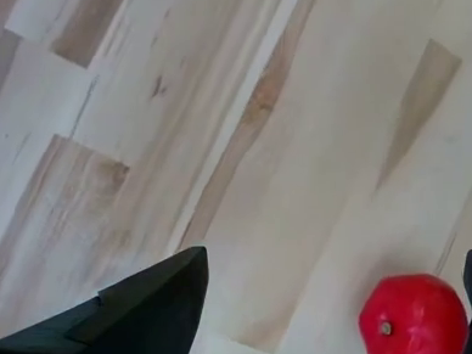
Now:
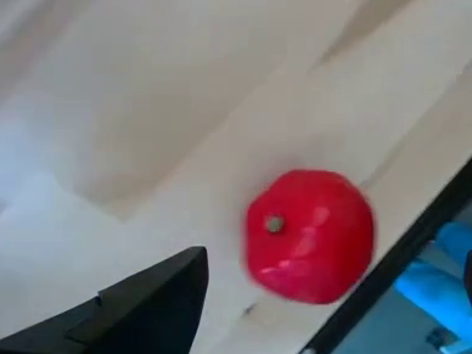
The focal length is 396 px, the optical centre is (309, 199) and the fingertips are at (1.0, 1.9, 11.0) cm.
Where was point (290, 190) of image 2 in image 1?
[389, 298]
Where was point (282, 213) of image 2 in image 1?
[389, 318]
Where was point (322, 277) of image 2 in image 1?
out of view
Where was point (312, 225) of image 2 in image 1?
[414, 323]
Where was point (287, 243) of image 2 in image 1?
[400, 341]
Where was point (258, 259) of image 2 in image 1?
out of view
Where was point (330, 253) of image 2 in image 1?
[435, 341]
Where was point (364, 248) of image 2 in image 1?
[459, 328]
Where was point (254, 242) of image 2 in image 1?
[375, 344]
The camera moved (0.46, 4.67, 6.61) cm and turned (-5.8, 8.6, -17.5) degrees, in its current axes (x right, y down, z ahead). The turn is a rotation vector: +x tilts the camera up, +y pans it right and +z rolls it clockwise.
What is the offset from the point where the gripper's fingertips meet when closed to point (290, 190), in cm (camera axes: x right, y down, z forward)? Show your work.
Same point in image 1: (389, 298)
Lens distortion: small
Corrected for the turn = (389, 298) rotated by (5.8, -8.6, 17.5) degrees = (302, 266)
Shift in y = 266 − 190 = 76 px
Pixels from centre = 266 − 199 = 67 px
Depth = (focal length × move down − pixels from centre × move ahead) ÷ shift = (396 × 4.67 − 67 × 6.61) ÷ 76 = (1849.32 − 442.87) ÷ 76 = 1406.45 ÷ 76 = 18.5 cm
Right of the camera = (x − centre x) × depth ÷ focal length = (290 − 309) × 18.5 ÷ 396 = -0.9 cm
Down from the camera = (y − centre y) × depth ÷ focal length = (190 − 199) × 18.5 ÷ 396 = -0.4 cm
Offset = (right, down, depth) − fingertips = (-0.9, -0.4, 18.5) − (1.0, 1.9, 11.0) = (-1.9, -2.3, 7.5) cm
Between the fingers? no
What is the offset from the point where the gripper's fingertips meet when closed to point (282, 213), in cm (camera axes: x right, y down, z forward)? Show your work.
Same point in image 1: (389, 318)
Lens distortion: small
Corrected for the turn = (389, 318) rotated by (5.8, -8.6, 17.5) degrees = (296, 284)
Shift in y = 284 − 213 = 71 px
Pixels from centre = 284 − 199 = 85 px
Depth = (focal length × move down − pixels from centre × move ahead) ÷ shift = (396 × 4.67 − 85 × 6.61) ÷ 71 = (1849.32 − 561.85) ÷ 71 = 1287.47 ÷ 71 = 18.1 cm
Right of the camera = (x − centre x) × depth ÷ focal length = (282 − 309) × 18.1 ÷ 396 = -1.2 cm
Down from the camera = (y − centre y) × depth ÷ focal length = (213 − 199) × 18.1 ÷ 396 = 0.6 cm
Offset = (right, down, depth) − fingertips = (-1.2, 0.6, 18.1) − (1.0, 1.9, 11.0) = (-2.2, -1.3, 7.1) cm
Between the fingers? no
